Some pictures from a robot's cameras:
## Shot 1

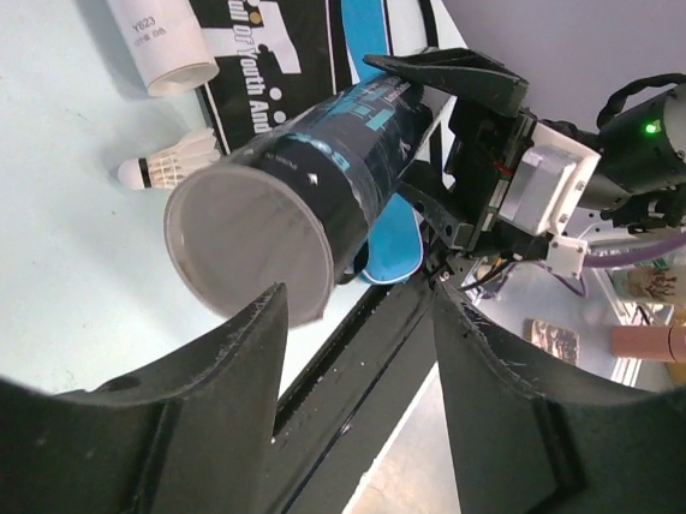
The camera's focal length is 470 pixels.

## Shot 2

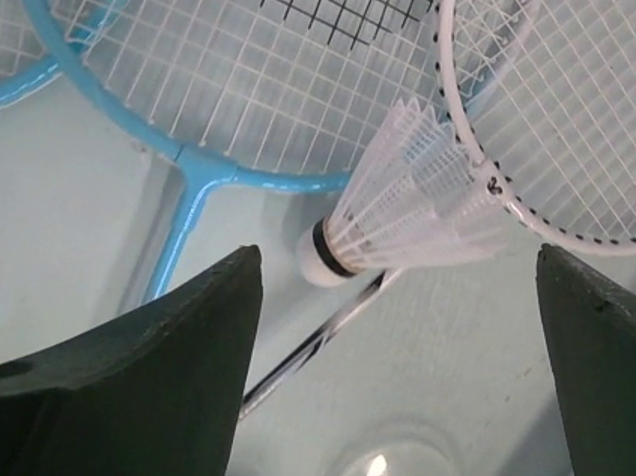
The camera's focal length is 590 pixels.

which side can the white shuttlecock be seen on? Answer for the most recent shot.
Right.
